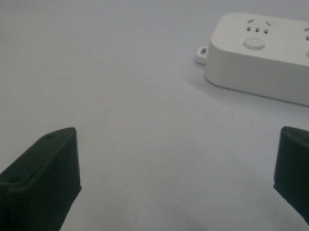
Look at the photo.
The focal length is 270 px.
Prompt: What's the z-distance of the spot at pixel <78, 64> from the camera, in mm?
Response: Depth: 229 mm.

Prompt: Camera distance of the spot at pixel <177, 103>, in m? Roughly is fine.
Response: It's roughly 0.19 m from the lens.

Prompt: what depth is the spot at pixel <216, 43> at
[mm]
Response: 190 mm, roughly.

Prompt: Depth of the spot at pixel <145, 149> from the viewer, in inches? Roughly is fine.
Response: 6 in or so.

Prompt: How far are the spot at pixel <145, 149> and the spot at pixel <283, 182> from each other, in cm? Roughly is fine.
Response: It's about 9 cm.

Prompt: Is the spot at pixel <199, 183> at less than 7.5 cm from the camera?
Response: Nope

